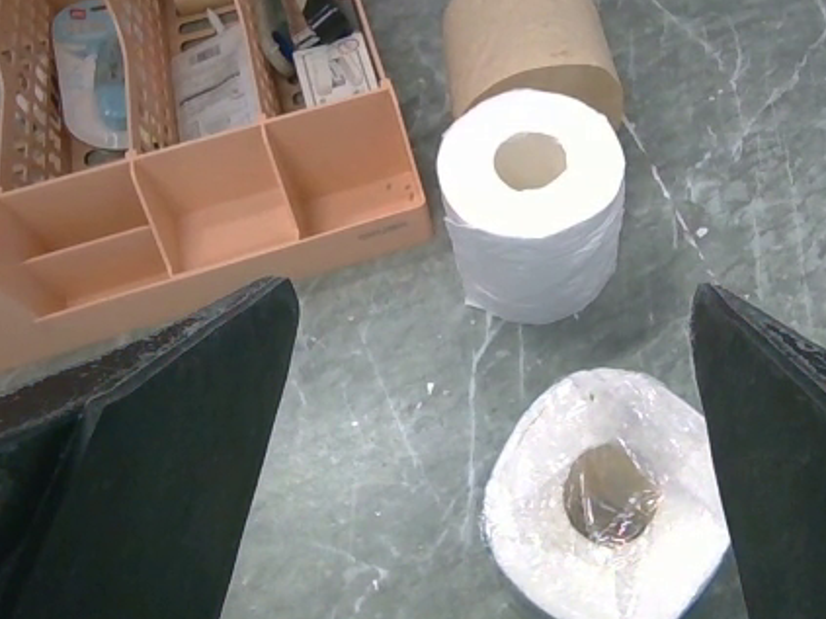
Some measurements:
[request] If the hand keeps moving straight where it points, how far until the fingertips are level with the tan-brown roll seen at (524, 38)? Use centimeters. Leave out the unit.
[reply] 31.0
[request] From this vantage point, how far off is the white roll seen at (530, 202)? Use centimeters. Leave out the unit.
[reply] 41.3
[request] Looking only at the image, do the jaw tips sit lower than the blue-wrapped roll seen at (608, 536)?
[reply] no
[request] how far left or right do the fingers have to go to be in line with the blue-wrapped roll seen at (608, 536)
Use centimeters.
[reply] right by 3.4
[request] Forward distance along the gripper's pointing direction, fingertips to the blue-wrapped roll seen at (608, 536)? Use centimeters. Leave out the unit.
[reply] 1.6
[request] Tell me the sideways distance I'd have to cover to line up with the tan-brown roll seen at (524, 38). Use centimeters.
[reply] left by 0.3
